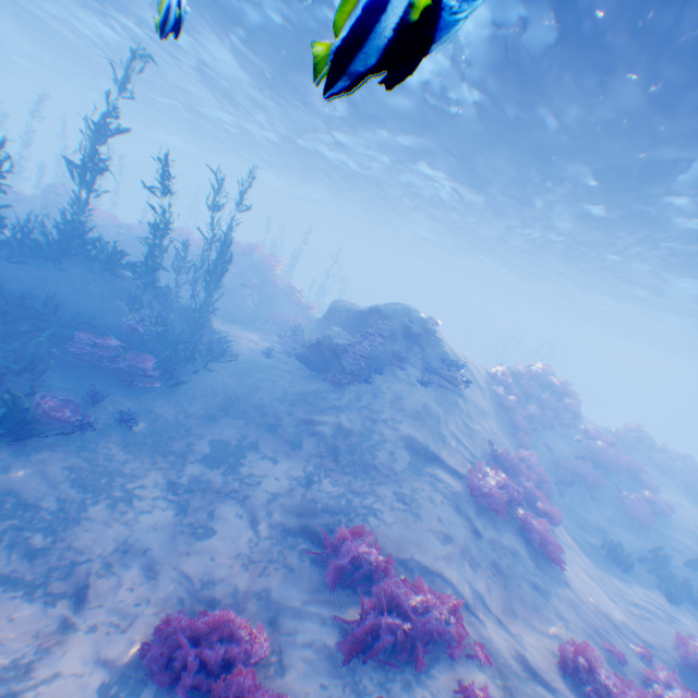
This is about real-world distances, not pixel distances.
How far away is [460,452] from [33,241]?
14670 millimetres

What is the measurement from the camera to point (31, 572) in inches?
233

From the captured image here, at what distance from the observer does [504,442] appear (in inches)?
569

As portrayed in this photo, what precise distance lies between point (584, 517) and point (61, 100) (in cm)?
7601

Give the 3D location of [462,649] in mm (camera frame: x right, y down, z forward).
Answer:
(1922, 5068, 5887)

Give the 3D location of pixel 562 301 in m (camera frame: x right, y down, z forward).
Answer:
(27.78, -6.18, 45.47)

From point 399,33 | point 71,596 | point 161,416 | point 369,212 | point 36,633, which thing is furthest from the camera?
point 369,212

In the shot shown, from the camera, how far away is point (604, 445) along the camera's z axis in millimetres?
16453

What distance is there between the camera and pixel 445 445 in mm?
11430

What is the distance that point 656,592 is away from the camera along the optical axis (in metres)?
12.0

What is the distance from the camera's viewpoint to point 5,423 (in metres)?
7.13

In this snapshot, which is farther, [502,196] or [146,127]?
[146,127]

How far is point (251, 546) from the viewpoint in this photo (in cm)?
729

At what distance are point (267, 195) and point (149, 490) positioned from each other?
60.8 metres

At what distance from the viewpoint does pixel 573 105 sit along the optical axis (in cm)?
1130

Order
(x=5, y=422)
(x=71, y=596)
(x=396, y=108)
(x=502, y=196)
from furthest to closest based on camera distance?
(x=502, y=196)
(x=396, y=108)
(x=5, y=422)
(x=71, y=596)

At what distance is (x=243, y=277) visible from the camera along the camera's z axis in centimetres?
2256

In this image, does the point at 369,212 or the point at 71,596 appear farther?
the point at 369,212

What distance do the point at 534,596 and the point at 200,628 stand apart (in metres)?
7.23

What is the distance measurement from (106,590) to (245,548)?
2.38 meters

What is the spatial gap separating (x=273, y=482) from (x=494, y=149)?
1667 cm

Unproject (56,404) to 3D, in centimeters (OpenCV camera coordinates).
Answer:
(-696, 131, 830)

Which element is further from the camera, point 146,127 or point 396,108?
point 146,127
